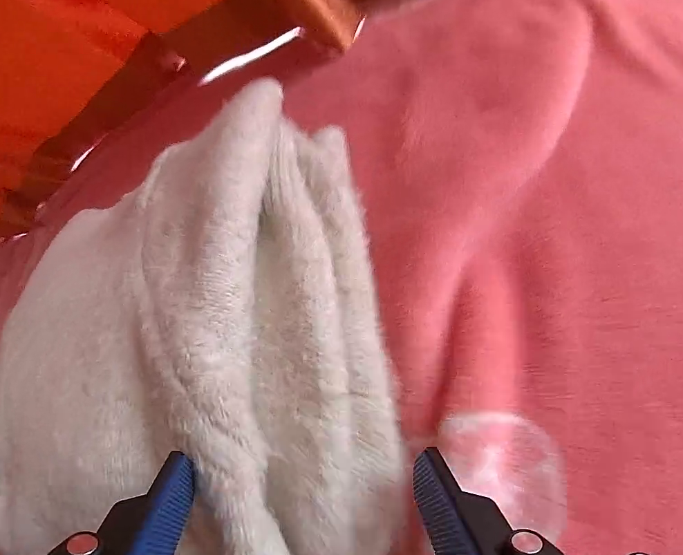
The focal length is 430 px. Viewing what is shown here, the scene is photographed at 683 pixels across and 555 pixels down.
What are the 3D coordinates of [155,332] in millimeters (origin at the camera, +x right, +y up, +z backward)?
(-58, -16, -124)

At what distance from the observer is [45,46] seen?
354mm

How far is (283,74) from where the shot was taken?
1.095 feet

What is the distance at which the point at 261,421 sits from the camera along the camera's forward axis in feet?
0.382

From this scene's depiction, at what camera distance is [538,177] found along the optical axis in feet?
0.543

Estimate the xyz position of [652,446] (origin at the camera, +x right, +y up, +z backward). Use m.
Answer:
(0.099, -0.046, -0.097)

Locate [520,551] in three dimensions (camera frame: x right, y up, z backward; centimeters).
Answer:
(3.6, -5.0, -6.3)

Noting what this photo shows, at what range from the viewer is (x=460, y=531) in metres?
0.073

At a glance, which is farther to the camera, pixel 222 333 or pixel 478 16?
pixel 478 16

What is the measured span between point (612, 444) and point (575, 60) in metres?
0.177

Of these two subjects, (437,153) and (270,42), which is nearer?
(437,153)

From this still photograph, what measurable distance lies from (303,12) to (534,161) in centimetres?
22.3

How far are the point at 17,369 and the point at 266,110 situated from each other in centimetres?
17.0

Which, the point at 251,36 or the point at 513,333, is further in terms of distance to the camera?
the point at 251,36

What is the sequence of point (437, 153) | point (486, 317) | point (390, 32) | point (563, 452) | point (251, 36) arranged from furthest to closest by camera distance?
point (251, 36)
point (390, 32)
point (437, 153)
point (486, 317)
point (563, 452)

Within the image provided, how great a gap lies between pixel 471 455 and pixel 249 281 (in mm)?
90

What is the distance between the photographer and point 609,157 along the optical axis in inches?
6.07

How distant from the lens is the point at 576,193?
0.155 m

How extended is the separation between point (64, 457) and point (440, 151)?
0.205 m

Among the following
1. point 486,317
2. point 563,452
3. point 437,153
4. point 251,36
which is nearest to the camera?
point 563,452

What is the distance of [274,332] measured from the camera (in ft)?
0.424

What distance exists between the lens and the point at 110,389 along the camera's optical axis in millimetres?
122
